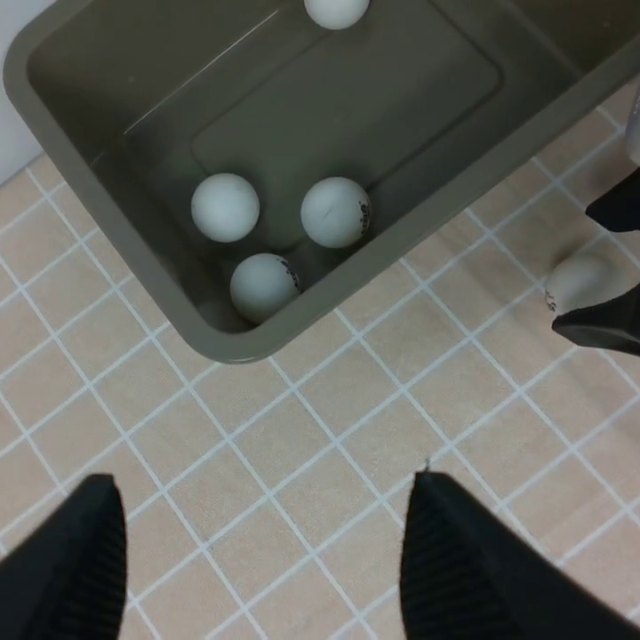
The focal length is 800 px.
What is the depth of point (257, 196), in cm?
46.4
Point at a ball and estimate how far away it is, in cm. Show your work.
Location: (334, 205)
Edges: (300, 212), (371, 212)
Size in the image = 371 - 300 = 71 px
True size ~ 3.9 cm
Depth = focal length * true size / size in the image = 800 * 3.9 / 71 = 43.9 cm
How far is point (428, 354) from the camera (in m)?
0.45
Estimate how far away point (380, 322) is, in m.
0.46
